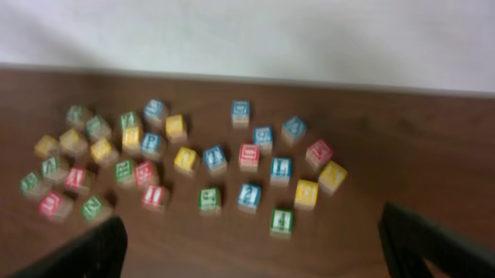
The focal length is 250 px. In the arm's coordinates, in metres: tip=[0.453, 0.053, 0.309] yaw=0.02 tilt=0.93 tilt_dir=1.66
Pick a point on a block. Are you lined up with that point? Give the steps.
Block: pixel (332, 176)
Spot straight below the gripper: (264, 262)
Error right in the picture ≈ 0.108 m
Error up in the picture ≈ 0.119 m
Picture right, in the arm's axes = (cos(yaw), sin(yaw)) = (cos(0.02), sin(0.02)) = (1.000, 0.020)
Picture up, in the arm's axes = (-sin(yaw), cos(yaw)) = (-0.020, 1.000)
Move = error right × picture right + error up × picture up = 0.108 × (1.000, 0.020) + 0.119 × (-0.020, 1.000) = (0.106, 0.121) m
New position = tip + move = (0.453, 0.053) + (0.106, 0.121) = (0.559, 0.174) m
Length of the move = √(0.106² + 0.121²) = 0.161 m
Lined up (within 0.02 m)? 0.161 ≥ 0.02, so no
